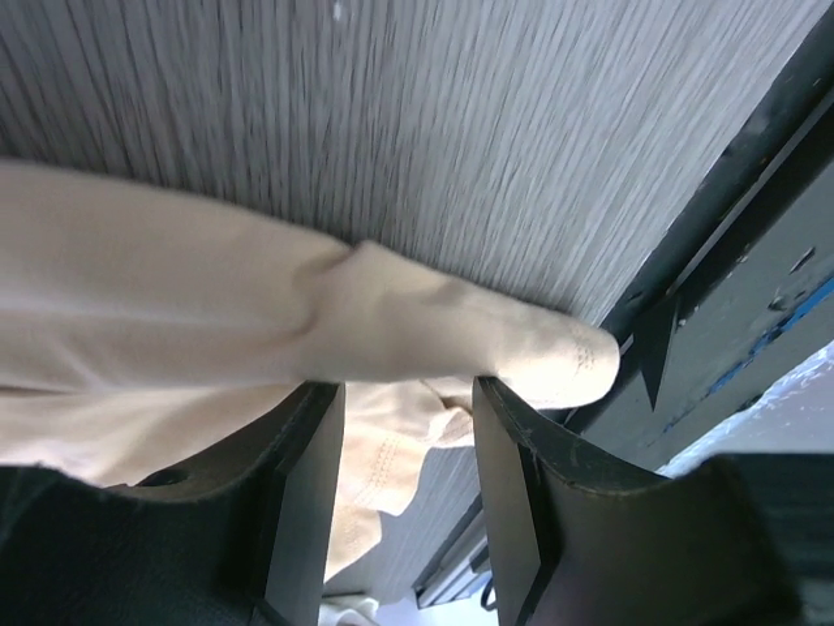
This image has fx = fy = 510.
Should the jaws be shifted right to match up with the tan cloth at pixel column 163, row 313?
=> no
